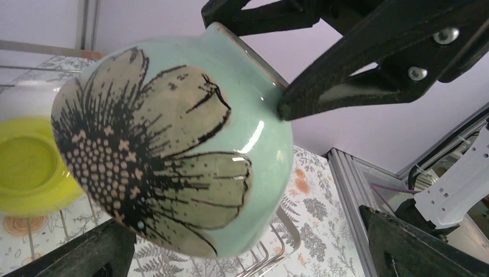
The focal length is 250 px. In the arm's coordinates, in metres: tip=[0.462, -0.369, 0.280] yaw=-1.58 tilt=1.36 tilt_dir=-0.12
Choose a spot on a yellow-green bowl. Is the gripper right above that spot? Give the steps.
Yellow-green bowl: pixel (40, 188)
Where the gripper would land: (250, 228)
Error right in the image ≈ -0.137 m
Error up in the image ≈ 0.102 m
Image right, in the arm's axes = (cos(yaw), sin(yaw)) = (cos(-1.58), sin(-1.58)) = (-0.009, -1.000)
Image up, in the arm's axes = (-sin(yaw), cos(yaw)) = (1.000, -0.009)
Move = error right × image right + error up × image up = -0.137 × (-0.009, -1.000) + 0.102 × (1.000, -0.009) = (0.103, 0.136) m
Target = tip + move = (0.462, -0.369) + (0.103, 0.136) = (0.565, -0.233) m
Distance to move = √(0.103² + 0.136²) = 0.171 m
Lined up (within 0.02 m)? 0.171 ≥ 0.02, so no
